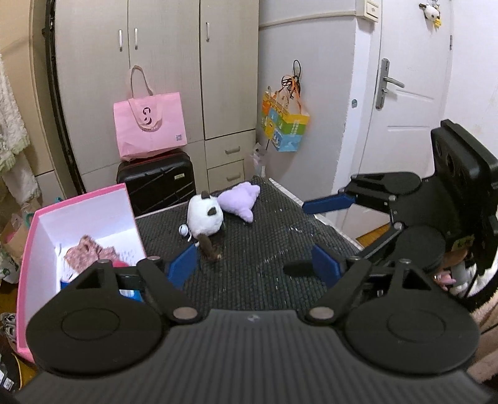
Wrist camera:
Towing the lilac plush at (241, 200) and the wardrobe at (156, 62) away from the lens together, is the lilac plush at (241, 200) the trailing one?
Answer: yes
Trimming the picture strip by strip from its bottom, does the small bell-like charm at (184, 230) survive longer than the wardrobe at (156, 62)?
Answer: no
If the pink tote at (149, 124) were moved slightly leftward in the frame, would it get farther from the lilac plush at (241, 200) in the image?
Answer: yes
To bring the white door at (408, 102) toward the small bell-like charm at (184, 230), should the gripper drag it leftward in the image?
Answer: yes
Printed on a clear overhead transparency and flipped over, which side of the lilac plush at (241, 200) would the white door at (408, 102) show up on, left or right?
Answer: left
